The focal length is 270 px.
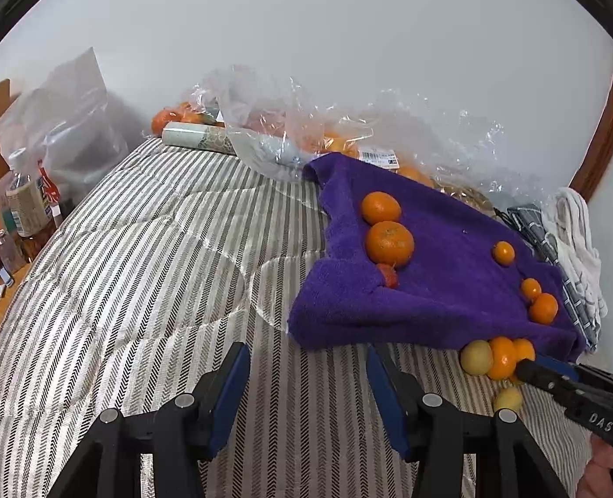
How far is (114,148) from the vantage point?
13.27 inches

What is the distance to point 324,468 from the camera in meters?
0.096

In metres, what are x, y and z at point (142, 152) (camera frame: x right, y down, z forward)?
(-0.197, -0.122, 0.269)

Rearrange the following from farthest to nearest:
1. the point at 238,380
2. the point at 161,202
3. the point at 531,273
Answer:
the point at 531,273 > the point at 161,202 > the point at 238,380

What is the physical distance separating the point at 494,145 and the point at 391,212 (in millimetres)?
309

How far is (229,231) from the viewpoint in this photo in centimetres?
20.5

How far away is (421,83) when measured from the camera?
0.366 m

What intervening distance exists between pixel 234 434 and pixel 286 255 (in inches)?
5.18

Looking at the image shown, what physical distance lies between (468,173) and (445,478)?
45.2 cm

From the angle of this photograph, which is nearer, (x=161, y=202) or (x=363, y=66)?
(x=161, y=202)

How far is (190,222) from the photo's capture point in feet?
0.661

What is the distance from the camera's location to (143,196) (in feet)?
0.690

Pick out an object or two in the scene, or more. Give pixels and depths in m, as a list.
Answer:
- towel (443, 277): 0.234 m
- striped bedcover (138, 282): 0.146 m
- small yellow fruit (507, 398): 0.131 m

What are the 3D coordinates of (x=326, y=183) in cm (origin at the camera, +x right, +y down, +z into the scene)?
(1.9, -6.5, 25.8)

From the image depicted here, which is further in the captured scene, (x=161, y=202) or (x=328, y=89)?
(x=328, y=89)

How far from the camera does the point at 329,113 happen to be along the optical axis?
376mm

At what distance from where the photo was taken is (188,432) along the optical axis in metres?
0.059

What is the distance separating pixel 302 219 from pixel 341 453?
18.9 cm
